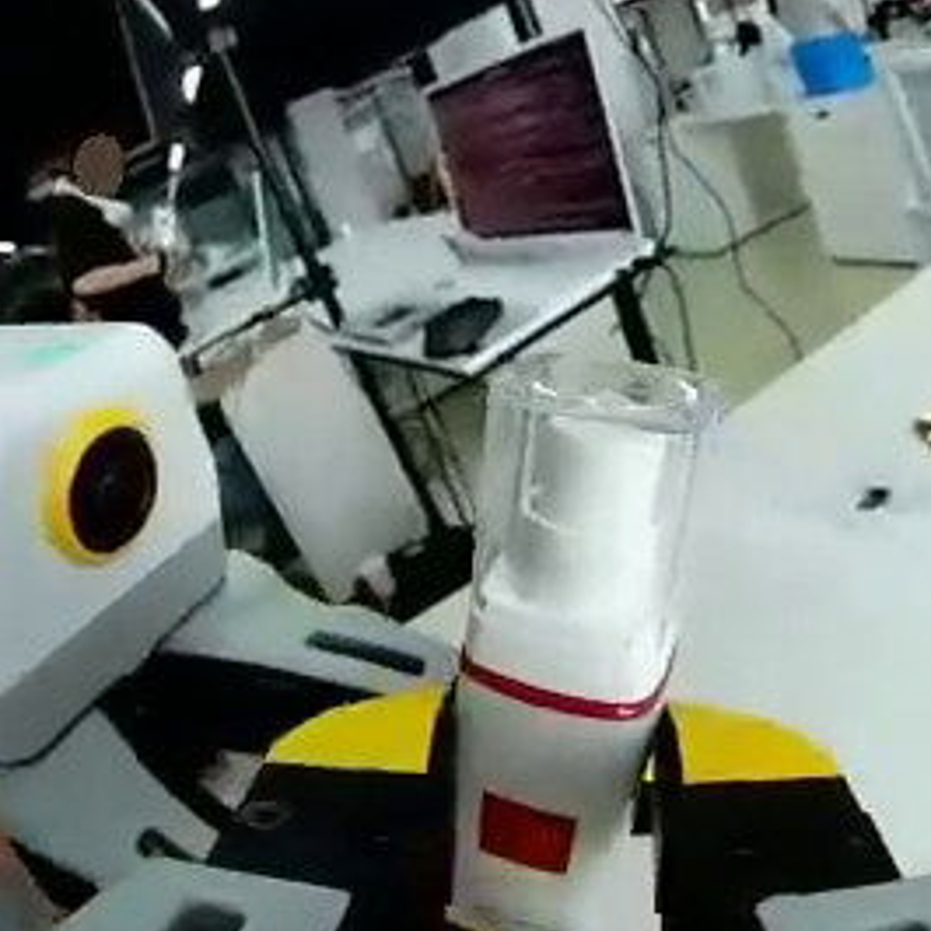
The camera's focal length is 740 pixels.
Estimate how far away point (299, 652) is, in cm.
14.0
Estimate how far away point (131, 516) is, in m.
0.108
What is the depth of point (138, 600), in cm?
11.3
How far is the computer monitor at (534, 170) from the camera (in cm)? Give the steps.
Physical size: about 20.9 cm
Endpoints: (505, 60), (551, 233)
Size in the image = sqrt((551 - 505)^2 + (233 - 60)^2) = 179 px
Distance from the camera = focal length * physical size / size in the image = 740 * 20.9 / 179 = 86.4 cm
